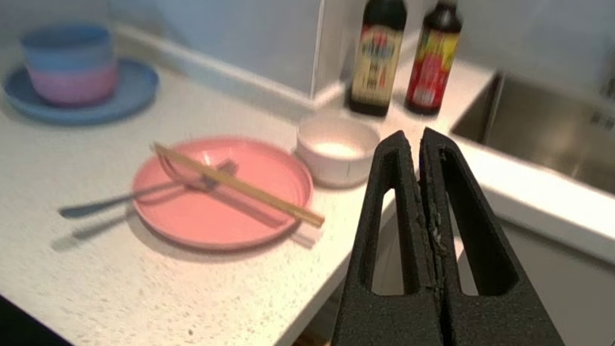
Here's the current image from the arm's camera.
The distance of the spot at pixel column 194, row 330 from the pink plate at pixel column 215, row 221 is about 13.4 centimeters.
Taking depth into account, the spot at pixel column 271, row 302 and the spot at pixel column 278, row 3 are 40.8 centimeters apart.
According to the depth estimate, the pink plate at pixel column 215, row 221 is 55.8 centimeters from the camera.
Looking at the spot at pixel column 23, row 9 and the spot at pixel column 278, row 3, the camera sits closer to the spot at pixel column 278, row 3.
